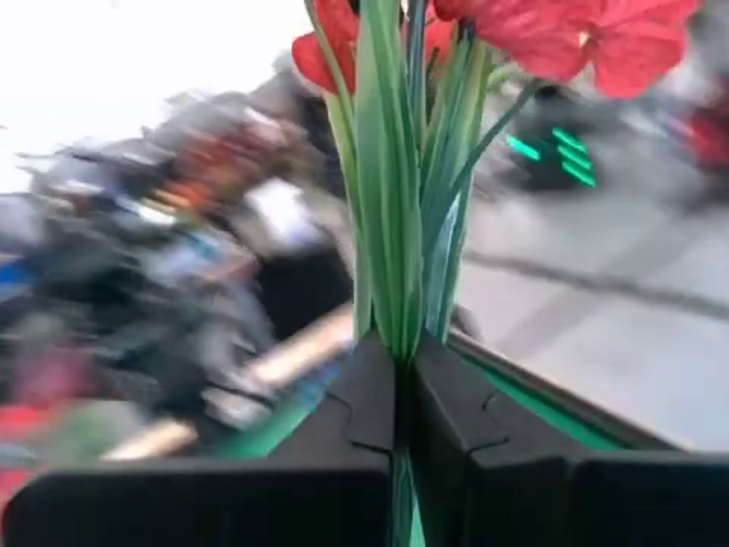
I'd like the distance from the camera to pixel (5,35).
about 3.132 m

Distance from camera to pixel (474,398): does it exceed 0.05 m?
yes

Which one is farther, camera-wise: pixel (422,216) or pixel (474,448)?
pixel (422,216)

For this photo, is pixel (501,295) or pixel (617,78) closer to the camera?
pixel (617,78)

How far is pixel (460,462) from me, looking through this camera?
about 0.062 m

